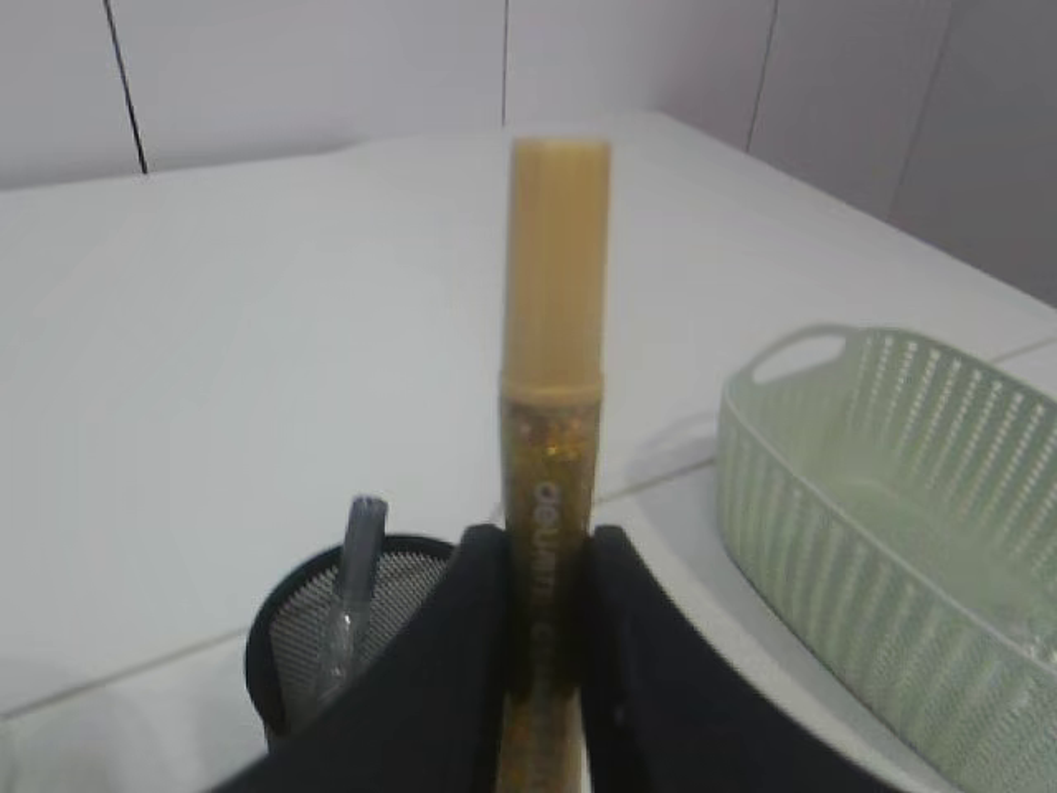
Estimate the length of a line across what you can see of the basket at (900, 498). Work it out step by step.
Physical span: about 20.2 cm
Edges: (886, 329), (886, 722)
Span in the image = 722 - 329 = 393 px
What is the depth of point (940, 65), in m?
1.266
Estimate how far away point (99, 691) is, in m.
0.345
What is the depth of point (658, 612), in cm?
9.2
